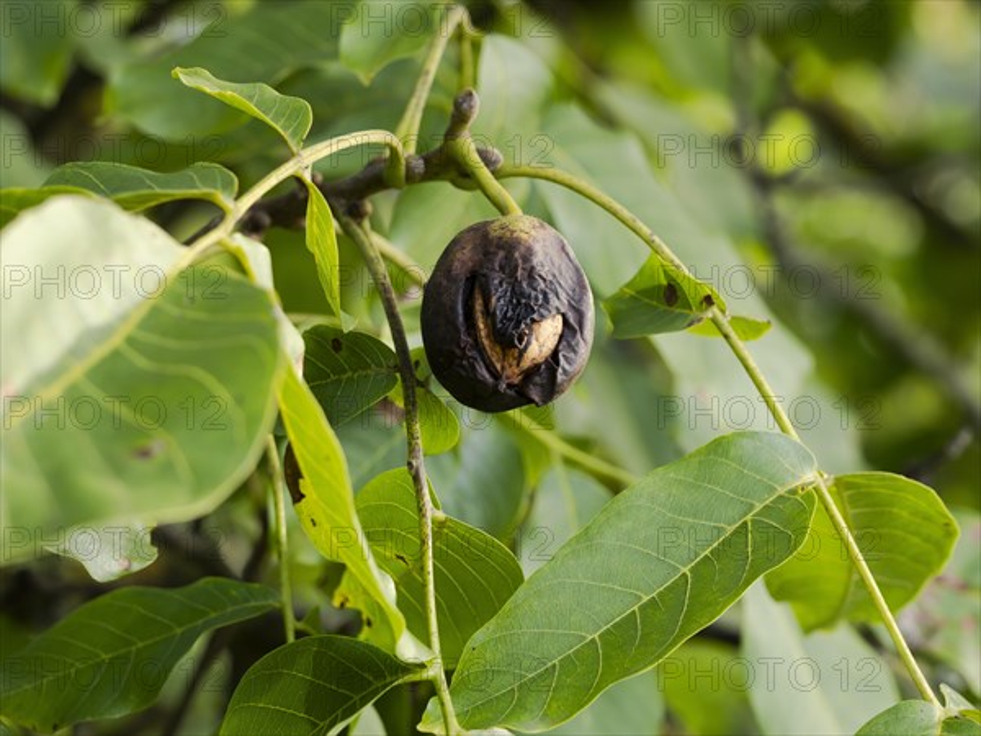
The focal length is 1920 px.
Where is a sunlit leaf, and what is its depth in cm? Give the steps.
Location: (638, 581)
Endpoints: (432, 715), (805, 450)
Size in pixels = sqrt((805 - 432)**2 + (715 - 450)**2) = 458 px
Real size ~ 10.6 cm
Depth = focal length * real size / size in pixels = 1920 * 10.6 / 458 = 44.4 cm
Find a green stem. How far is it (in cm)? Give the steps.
Location: (757, 383)
Endpoints: (537, 167), (939, 702)
Size in pixels = sqrt((939 - 537)**2 + (702 - 167)**2) = 669 px
Real size ~ 16.6 cm
Depth = focal length * real size / size in pixels = 1920 * 16.6 / 669 = 47.6 cm
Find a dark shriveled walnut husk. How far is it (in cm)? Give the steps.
Location: (507, 314)
Endpoints: (499, 411), (517, 215)
Size in pixels = sqrt((517 - 499)**2 + (411 - 215)**2) = 197 px
Real size ~ 4.6 cm
Depth = focal length * real size / size in pixels = 1920 * 4.6 / 197 = 44.8 cm
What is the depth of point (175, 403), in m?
0.367
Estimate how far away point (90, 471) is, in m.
0.357
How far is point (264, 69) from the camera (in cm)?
63.3
